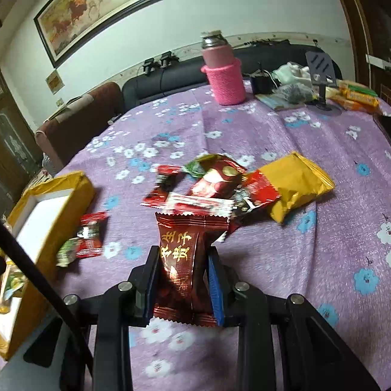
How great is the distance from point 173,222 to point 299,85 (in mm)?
387

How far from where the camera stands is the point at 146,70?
4.134ft

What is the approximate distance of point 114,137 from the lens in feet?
1.477

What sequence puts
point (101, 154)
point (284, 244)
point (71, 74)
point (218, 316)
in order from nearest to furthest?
point (218, 316) → point (284, 244) → point (101, 154) → point (71, 74)

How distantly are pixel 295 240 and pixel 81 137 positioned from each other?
1523mm

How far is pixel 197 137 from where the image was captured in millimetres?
293

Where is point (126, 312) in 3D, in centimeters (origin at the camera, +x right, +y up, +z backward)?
(-2.8, -4.8, -6.1)

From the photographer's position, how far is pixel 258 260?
0.134 m

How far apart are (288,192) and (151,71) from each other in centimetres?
159.2

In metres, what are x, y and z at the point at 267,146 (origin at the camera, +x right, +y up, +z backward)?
(0.097, 0.067, -0.233)

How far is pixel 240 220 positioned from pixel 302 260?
65mm

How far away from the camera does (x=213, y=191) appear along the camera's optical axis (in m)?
0.181

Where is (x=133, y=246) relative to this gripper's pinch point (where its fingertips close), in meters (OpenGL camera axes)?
(-0.056, -0.010, -0.050)

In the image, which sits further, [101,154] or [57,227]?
[101,154]

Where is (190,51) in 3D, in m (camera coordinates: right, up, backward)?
(-0.016, 1.204, -1.201)

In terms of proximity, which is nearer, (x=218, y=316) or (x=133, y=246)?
(x=218, y=316)

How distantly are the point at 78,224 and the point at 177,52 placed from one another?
160.7 cm

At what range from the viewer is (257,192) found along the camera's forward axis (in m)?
0.153

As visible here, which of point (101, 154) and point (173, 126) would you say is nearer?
point (101, 154)

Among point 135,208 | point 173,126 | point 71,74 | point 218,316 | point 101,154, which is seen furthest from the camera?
point 71,74

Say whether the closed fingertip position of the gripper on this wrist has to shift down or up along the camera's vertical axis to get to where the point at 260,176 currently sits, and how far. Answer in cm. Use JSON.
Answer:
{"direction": "up", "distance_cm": 6.0}

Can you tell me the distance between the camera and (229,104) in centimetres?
38.2

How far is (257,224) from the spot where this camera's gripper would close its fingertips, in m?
0.072

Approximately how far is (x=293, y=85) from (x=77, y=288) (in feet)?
1.604

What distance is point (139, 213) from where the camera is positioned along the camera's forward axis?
211 millimetres

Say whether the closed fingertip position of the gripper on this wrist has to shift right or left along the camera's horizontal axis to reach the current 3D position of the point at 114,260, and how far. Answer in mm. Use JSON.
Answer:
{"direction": "left", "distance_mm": 76}

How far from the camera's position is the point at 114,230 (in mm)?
202
